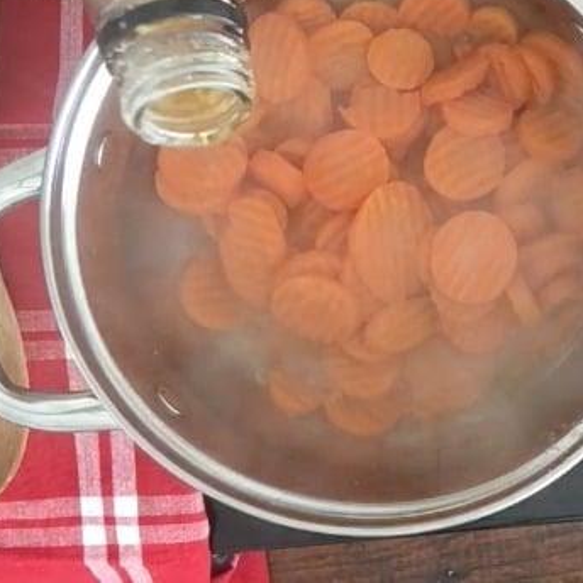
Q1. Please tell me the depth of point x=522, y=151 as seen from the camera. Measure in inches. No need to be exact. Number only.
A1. 27

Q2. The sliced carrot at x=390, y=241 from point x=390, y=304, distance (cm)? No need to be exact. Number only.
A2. 2

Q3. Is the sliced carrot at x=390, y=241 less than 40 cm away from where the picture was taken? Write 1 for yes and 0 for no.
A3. 0

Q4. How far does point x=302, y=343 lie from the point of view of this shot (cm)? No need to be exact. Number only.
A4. 68

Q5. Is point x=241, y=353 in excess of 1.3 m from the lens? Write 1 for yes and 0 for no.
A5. 0

